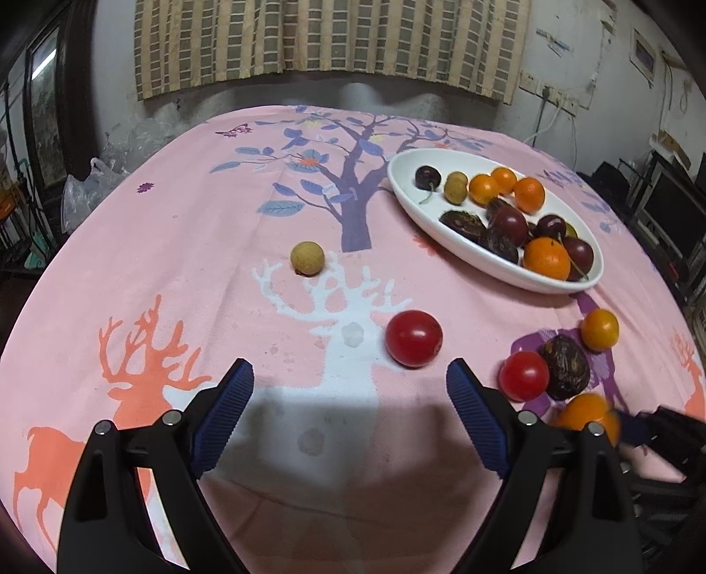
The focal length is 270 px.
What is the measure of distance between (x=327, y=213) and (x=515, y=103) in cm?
107.7

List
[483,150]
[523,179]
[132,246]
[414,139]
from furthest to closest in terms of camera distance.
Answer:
[483,150], [414,139], [523,179], [132,246]

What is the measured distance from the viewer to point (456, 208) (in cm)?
25.9

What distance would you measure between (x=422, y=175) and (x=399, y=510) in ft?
0.936

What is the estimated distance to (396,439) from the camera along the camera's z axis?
11.9cm

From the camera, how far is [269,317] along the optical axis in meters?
0.161

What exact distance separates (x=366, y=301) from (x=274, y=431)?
98mm

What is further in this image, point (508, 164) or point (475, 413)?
point (508, 164)

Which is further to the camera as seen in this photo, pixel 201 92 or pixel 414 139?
pixel 201 92

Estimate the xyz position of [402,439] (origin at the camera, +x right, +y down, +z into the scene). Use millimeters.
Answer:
(27, 74, 119)

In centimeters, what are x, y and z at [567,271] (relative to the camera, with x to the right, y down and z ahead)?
(17.5, -1.5, 16.6)

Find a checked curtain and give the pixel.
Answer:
(325,39)

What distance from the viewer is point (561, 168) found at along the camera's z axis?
0.467m

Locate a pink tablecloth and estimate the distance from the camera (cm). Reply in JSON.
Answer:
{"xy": [185, 228], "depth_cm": 20.8}

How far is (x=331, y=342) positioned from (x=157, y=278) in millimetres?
140

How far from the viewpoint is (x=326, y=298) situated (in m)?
0.177

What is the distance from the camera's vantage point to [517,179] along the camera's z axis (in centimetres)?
28.0

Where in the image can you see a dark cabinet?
(48, 100)

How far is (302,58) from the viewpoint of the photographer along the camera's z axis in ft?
1.875

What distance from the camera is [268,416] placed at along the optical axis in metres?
0.122
